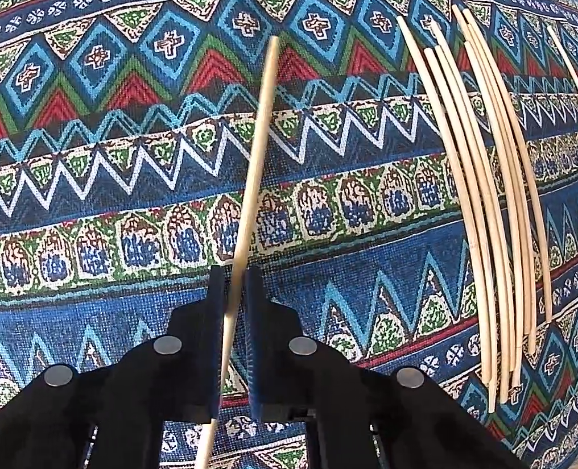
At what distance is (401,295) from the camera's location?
0.477ft

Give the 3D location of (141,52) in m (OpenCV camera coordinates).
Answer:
(-0.064, -0.081, 0.131)

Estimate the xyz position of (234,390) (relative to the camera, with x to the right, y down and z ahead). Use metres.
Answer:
(-0.019, 0.062, 0.129)

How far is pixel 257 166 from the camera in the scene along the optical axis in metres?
0.132

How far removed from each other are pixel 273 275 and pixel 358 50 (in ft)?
0.368

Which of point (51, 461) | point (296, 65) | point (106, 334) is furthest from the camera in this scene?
point (296, 65)

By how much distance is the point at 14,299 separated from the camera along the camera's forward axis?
112 mm

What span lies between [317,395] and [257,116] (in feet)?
0.349

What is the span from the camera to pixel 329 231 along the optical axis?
14.1cm

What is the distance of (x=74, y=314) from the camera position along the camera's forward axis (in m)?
0.118

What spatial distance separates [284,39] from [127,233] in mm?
110

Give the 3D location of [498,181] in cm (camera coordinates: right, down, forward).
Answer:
(11.4, -2.4, 16.3)

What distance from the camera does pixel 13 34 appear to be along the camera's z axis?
117mm

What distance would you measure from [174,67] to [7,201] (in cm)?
9.6

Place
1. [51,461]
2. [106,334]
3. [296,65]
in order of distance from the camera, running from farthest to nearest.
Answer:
[296,65]
[106,334]
[51,461]

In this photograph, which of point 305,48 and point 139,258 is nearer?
point 139,258

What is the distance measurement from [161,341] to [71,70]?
12.9 centimetres

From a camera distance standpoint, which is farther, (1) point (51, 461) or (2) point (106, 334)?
(2) point (106, 334)

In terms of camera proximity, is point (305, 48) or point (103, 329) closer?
point (103, 329)

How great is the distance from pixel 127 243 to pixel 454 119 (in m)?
0.160

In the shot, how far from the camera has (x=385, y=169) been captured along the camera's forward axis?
14.8cm

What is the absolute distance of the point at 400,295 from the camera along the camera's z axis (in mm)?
145

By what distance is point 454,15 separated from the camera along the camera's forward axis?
167 mm
